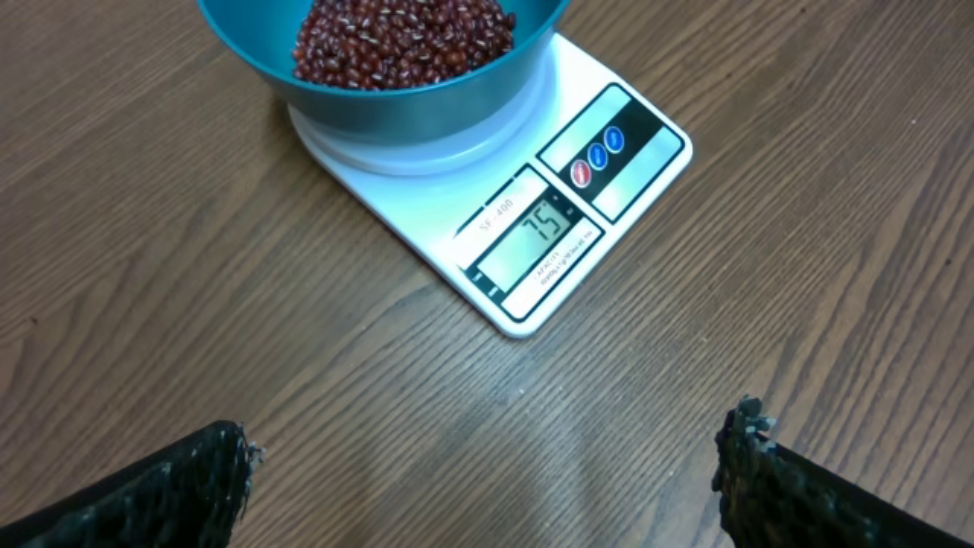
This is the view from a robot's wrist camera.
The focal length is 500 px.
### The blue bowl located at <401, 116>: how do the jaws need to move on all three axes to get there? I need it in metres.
Left 0.035 m / up 0.042 m / forward 0.136 m

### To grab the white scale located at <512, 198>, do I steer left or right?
Right

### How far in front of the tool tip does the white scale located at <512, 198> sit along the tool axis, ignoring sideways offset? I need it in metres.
0.179 m

